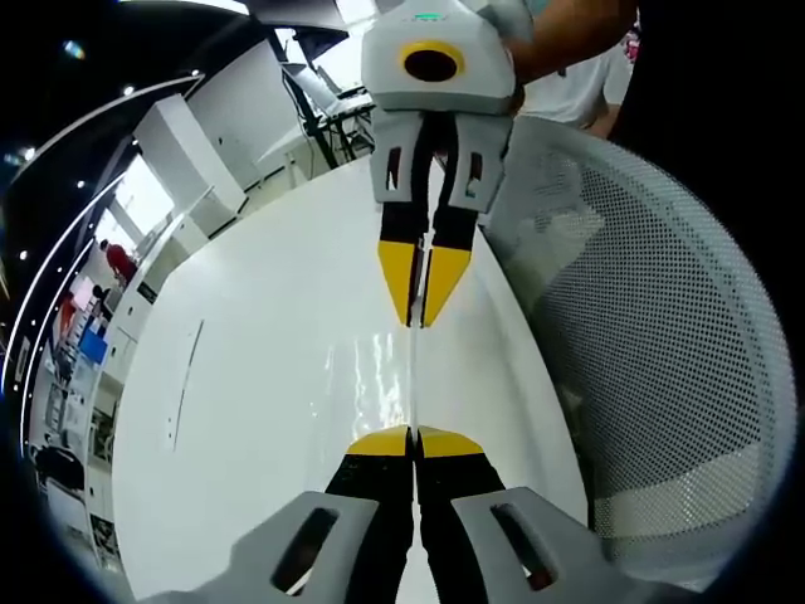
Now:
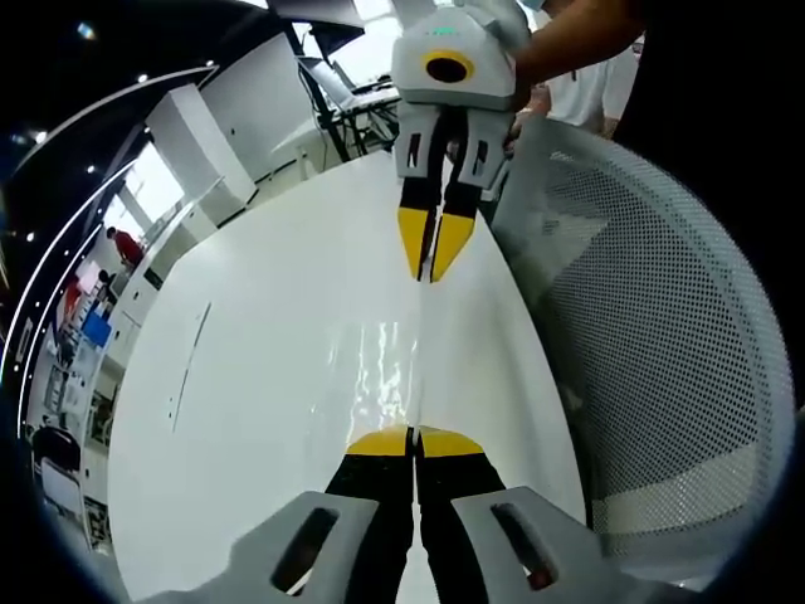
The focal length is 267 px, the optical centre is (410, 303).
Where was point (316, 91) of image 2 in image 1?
[301, 97]
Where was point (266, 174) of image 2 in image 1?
[255, 182]
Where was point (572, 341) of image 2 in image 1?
[570, 343]
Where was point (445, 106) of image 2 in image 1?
[429, 112]
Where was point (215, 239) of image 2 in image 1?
[207, 251]
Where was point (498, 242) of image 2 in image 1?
[490, 242]
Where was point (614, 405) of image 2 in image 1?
[614, 406]
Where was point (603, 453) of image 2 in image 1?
[604, 454]
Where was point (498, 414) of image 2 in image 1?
[498, 421]
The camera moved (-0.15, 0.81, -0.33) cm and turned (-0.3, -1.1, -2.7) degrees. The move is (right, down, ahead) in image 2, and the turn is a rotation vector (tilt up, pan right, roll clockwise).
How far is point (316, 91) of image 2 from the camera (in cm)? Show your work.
Match in image 1: (301, 97)
Lens distortion: too large to triangulate
Depth ≈ 65.4 cm
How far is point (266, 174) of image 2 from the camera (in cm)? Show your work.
Match in image 1: (255, 182)
Lens distortion: too large to triangulate
Depth ≈ 393.4 cm
